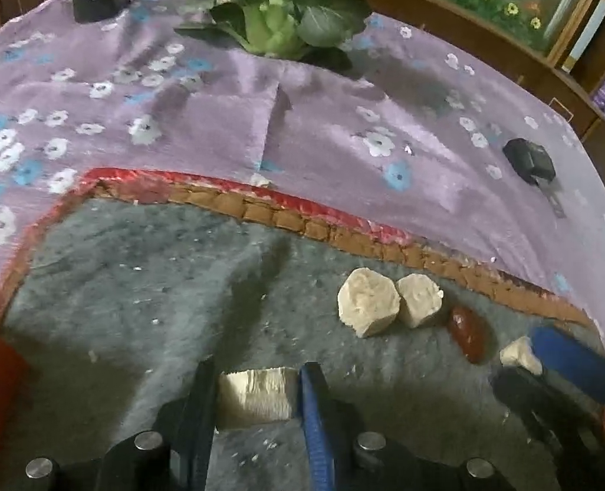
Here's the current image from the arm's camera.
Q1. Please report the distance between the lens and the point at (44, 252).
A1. around 5.7 inches

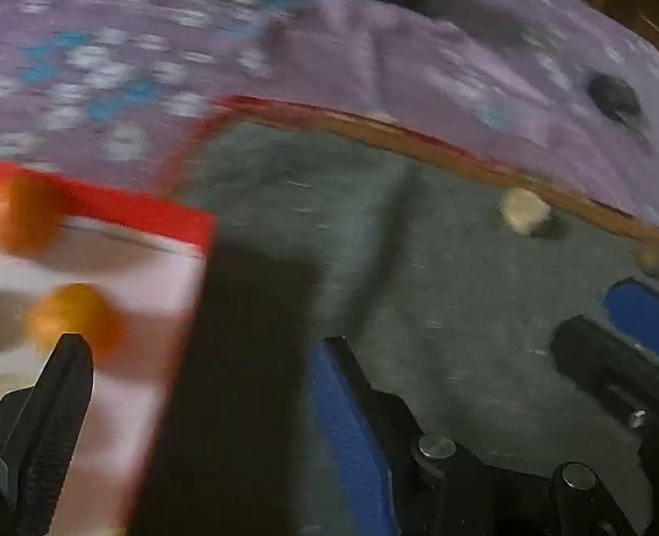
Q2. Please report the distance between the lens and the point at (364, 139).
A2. around 11.1 inches

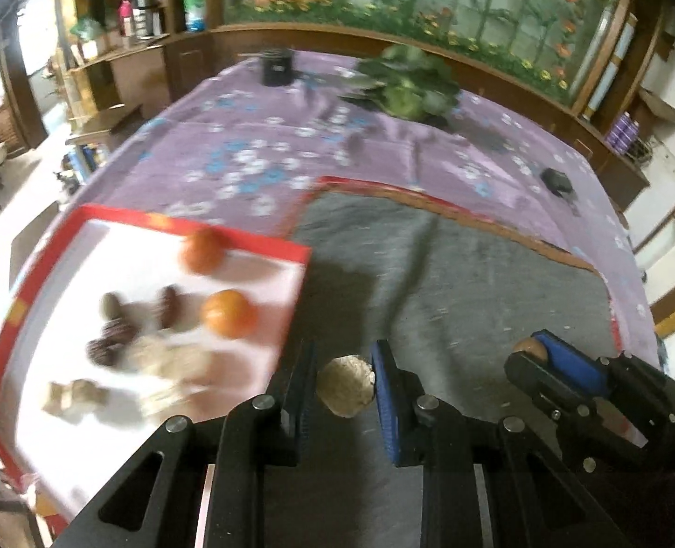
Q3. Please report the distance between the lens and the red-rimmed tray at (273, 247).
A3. around 7.9 inches

